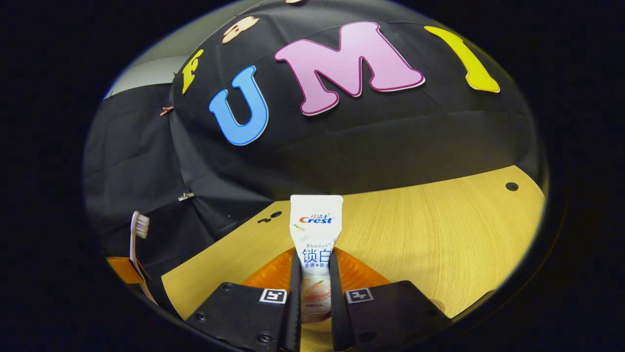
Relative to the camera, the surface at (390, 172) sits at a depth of 437 millimeters.
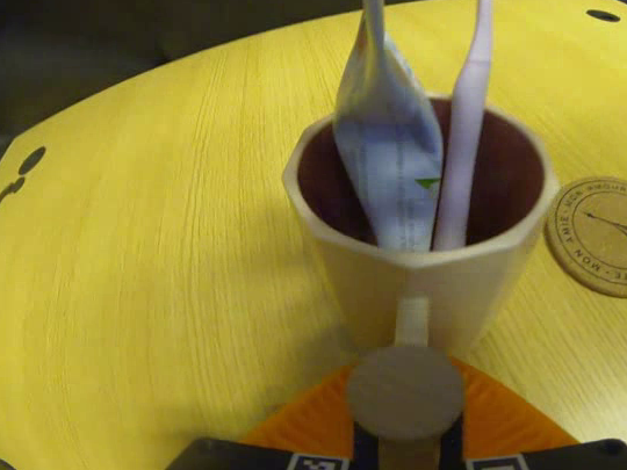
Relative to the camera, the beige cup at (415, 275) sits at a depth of 87 millimeters.
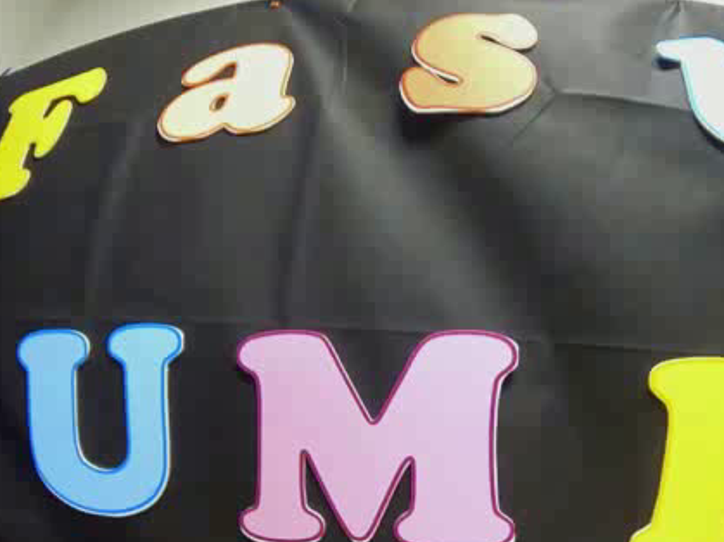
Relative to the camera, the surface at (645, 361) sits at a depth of 600 millimeters.
